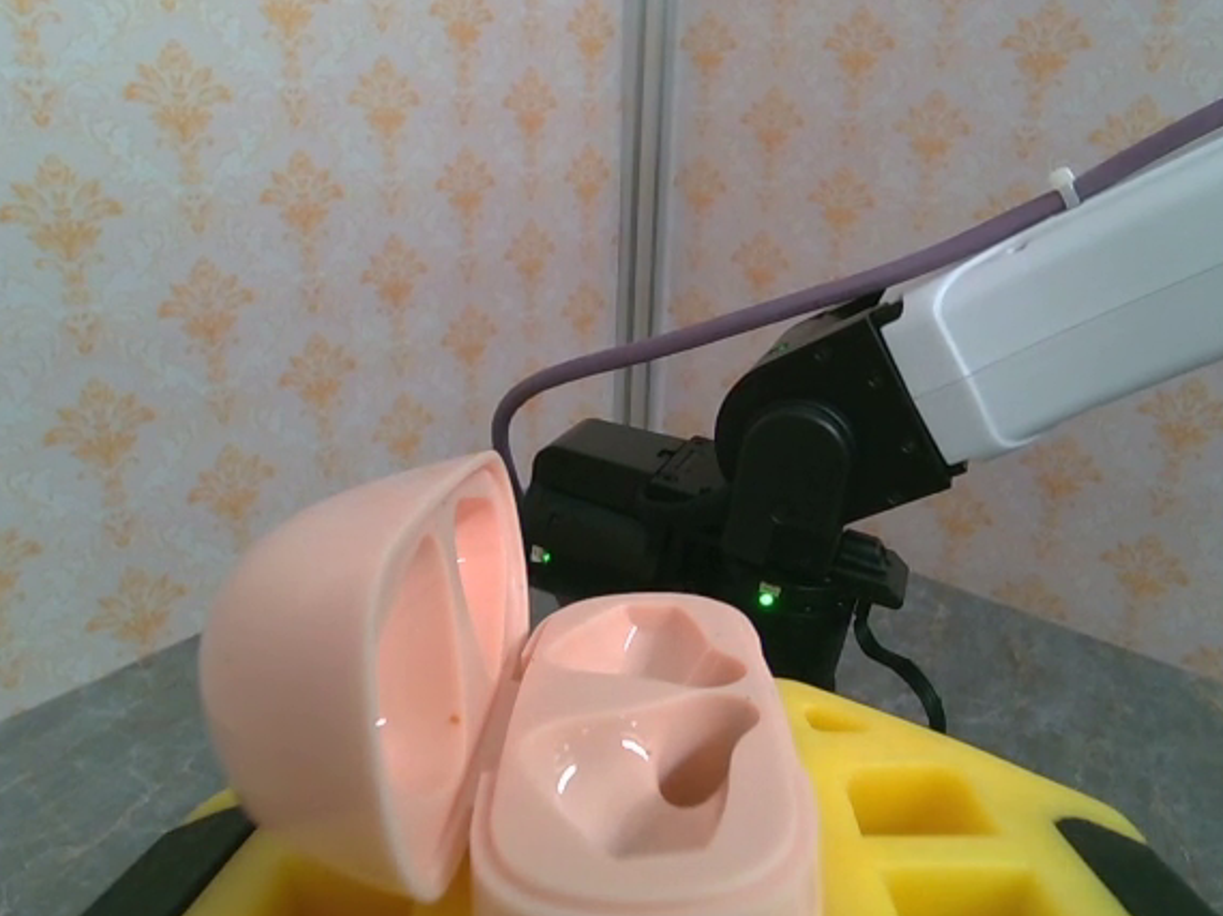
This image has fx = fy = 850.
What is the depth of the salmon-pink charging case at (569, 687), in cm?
6.3
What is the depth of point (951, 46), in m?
0.629
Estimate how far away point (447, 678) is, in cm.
6.7
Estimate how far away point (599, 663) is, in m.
0.078
